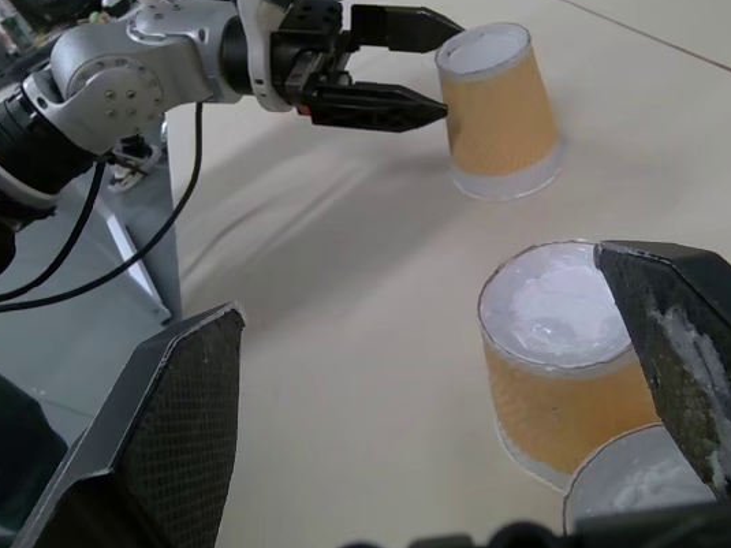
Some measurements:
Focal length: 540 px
viewer distance to the spot at pixel (366, 272)	13.1 inches
viewer distance to the spot at pixel (360, 361)	11.3 inches
viewer distance to the spot at pixel (700, 433)	2.8 inches
viewer distance to the spot at pixel (99, 47)	12.0 inches
